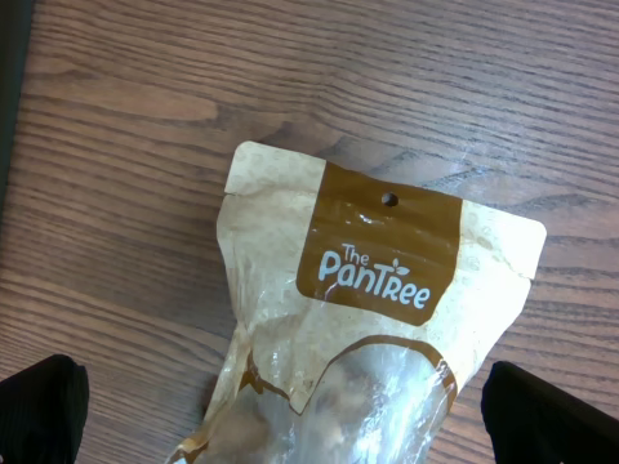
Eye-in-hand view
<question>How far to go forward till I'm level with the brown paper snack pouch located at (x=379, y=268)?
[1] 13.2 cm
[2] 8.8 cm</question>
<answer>2</answer>
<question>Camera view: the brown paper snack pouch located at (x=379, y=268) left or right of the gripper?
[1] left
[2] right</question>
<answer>2</answer>
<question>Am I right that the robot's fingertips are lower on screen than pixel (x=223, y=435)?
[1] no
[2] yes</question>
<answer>1</answer>
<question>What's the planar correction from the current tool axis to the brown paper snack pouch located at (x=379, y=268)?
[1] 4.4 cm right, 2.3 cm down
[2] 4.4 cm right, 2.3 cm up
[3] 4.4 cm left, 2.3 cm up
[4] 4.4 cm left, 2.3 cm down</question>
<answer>1</answer>
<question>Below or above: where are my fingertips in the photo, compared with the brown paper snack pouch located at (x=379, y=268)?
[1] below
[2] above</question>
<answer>1</answer>
